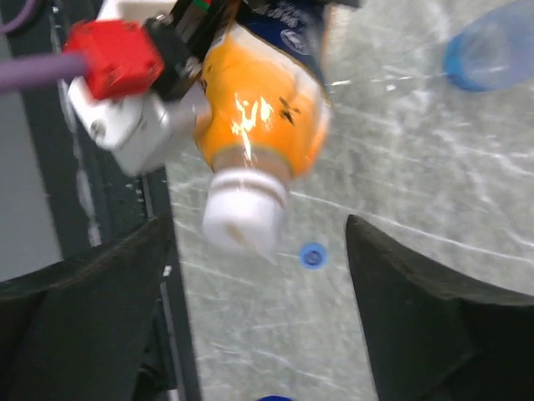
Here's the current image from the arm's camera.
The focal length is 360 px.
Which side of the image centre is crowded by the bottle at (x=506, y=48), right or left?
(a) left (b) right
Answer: (b) right
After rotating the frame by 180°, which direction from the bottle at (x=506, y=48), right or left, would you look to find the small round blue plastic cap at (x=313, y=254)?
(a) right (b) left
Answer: (a) right
